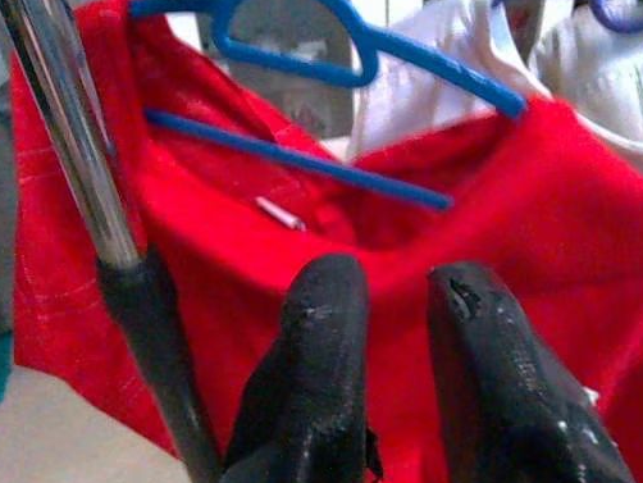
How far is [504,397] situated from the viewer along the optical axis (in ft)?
0.20

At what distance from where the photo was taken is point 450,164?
202mm

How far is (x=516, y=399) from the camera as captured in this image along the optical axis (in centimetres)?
5.9

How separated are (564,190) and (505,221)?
0.067 feet

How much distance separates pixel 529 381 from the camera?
0.06 metres

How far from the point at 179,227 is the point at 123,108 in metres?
0.06

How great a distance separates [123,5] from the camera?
0.22 m

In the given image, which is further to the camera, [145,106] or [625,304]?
[145,106]

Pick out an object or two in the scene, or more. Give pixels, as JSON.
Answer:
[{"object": "blue hanger", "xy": [328, 62]}]

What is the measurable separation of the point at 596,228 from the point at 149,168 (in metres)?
0.18

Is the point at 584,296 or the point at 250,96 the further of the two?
the point at 250,96

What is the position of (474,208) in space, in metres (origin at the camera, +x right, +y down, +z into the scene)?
(0.053, -0.011, 0.177)

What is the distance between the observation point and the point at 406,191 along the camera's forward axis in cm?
20.1

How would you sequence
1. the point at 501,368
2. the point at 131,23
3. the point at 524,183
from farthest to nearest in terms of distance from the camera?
the point at 131,23
the point at 524,183
the point at 501,368

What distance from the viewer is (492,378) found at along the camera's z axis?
0.06m

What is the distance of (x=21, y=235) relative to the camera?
0.22 meters

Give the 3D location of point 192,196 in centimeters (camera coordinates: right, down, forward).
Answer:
(-5.7, -2.0, 23.6)
